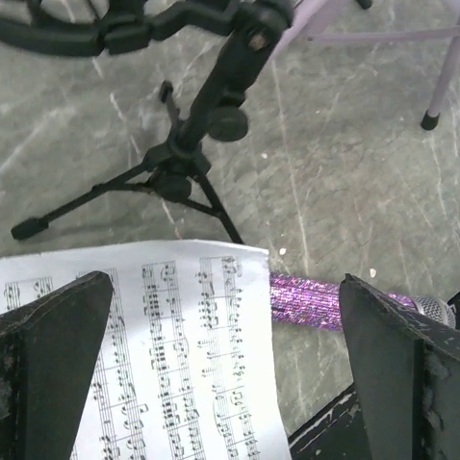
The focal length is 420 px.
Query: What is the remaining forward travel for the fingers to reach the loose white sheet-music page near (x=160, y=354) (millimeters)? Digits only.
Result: 39
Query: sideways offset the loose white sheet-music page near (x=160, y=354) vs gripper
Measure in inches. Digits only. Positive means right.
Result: -2
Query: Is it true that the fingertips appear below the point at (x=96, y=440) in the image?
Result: no
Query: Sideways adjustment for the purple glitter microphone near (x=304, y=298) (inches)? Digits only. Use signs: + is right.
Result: 2
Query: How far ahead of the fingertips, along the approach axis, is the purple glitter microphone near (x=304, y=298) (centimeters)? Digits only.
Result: 9
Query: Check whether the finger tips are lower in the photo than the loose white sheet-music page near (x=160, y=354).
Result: no
